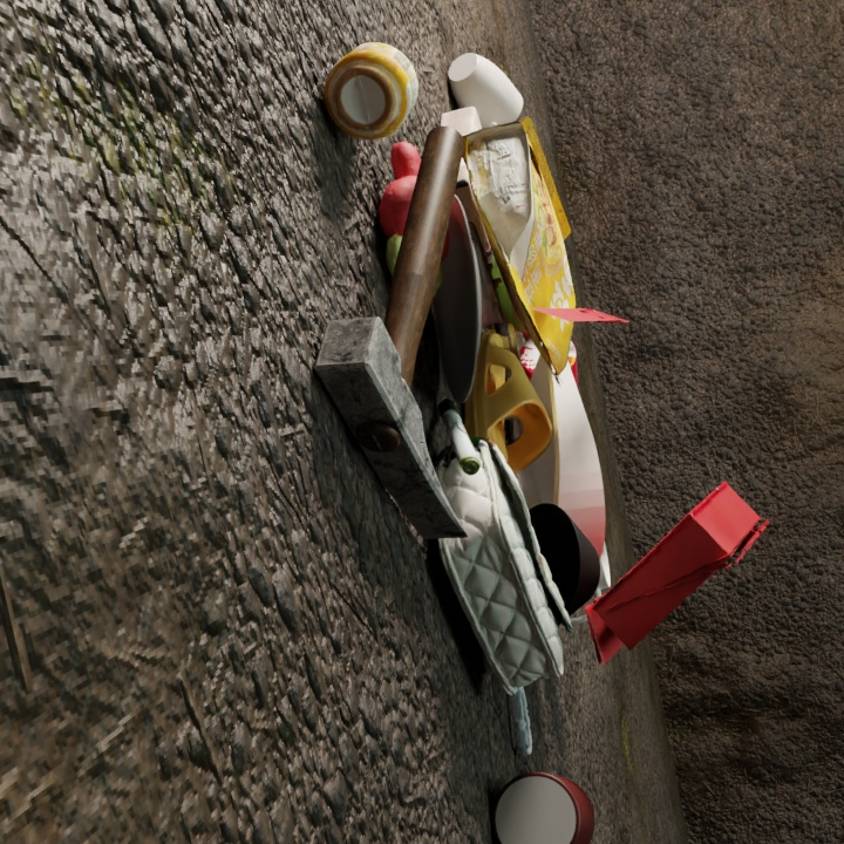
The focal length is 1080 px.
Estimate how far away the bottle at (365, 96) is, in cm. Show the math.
Opposite edges: (371, 42), (371, 139)
True size ≈ 7.3 cm
Apparent size = 139 - 42 = 97 px
Depth = focal length * true size / apparent size = 1080 * 7.3 / 97 = 81.3 cm
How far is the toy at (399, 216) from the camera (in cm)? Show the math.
Opposite edges: (413, 145), (387, 268)
True size ≈ 10.3 cm
Apparent size = sqrt((413 - 387)^2 + (268 - 145)^2) = 126 px
Depth = focal length * true size / apparent size = 1080 * 10.3 / 126 = 88.3 cm
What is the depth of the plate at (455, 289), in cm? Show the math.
Opposite edges: (459, 201), (459, 405)
True size ≈ 17.6 cm
Apparent size = 405 - 201 = 204 px
Depth = focal length * true size / apparent size = 1080 * 17.6 / 204 = 93.2 cm
